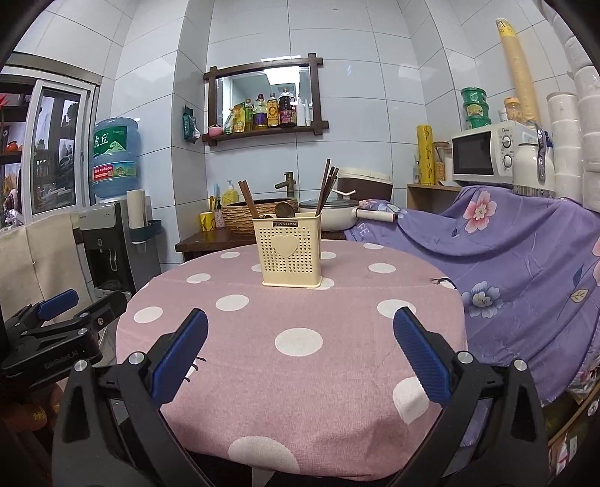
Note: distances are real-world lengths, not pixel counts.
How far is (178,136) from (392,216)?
3.603ft

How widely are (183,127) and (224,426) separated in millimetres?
1288

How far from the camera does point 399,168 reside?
1.32m

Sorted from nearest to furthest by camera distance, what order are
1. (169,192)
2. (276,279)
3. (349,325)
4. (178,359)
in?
(178,359) < (349,325) < (276,279) < (169,192)

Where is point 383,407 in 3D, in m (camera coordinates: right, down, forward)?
(0.089, 0.175, 0.185)

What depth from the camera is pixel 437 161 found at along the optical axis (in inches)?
43.30

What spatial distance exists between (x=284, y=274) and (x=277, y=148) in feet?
3.40

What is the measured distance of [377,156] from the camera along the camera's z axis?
51.41 inches

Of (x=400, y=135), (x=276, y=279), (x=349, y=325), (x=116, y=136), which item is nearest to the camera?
(x=349, y=325)

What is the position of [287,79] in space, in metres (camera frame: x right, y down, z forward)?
(-0.077, -1.040, 1.213)

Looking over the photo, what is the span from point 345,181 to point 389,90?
0.76m

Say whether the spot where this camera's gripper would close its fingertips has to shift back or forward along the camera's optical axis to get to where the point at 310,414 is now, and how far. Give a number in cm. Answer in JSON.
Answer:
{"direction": "forward", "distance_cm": 6.1}

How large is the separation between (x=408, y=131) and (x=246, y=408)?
1.58 m

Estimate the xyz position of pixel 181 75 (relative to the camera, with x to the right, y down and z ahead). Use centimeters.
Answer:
(-64.9, -91.8, 89.8)

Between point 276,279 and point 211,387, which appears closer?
point 211,387

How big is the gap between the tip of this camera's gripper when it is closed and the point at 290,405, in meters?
0.16

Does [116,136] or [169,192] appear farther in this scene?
[169,192]

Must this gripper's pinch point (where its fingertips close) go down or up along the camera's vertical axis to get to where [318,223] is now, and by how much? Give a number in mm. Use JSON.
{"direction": "up", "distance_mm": 72}

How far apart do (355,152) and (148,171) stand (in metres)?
1.18

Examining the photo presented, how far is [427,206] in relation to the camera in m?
1.34

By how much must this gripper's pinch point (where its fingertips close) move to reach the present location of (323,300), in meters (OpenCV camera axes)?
(0.045, 0.078, 0.307)

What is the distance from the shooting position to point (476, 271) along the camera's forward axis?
0.55 meters

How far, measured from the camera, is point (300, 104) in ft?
3.81

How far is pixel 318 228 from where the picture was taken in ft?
1.53

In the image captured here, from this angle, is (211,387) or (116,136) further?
(116,136)

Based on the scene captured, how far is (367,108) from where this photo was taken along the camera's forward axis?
4.032ft

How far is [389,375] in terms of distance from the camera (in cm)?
23.0
